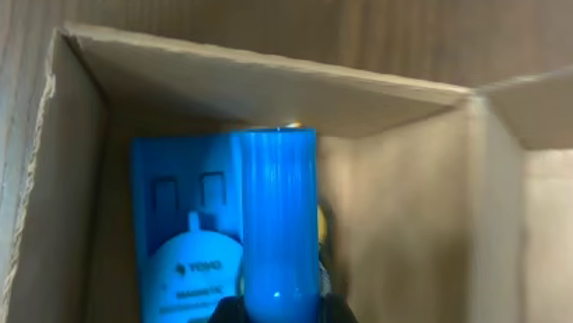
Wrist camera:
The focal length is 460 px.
Determine whether point (x=84, y=106) or point (x=559, y=204) is closer to the camera. Point (x=84, y=106)
Which is more close to camera, point (x=393, y=44) or point (x=143, y=141)? Point (x=143, y=141)
Point (x=528, y=235) — depth? 255 mm
Which is closer to where the photo was taken from, point (x=104, y=67) or point (x=348, y=283)? Point (x=104, y=67)
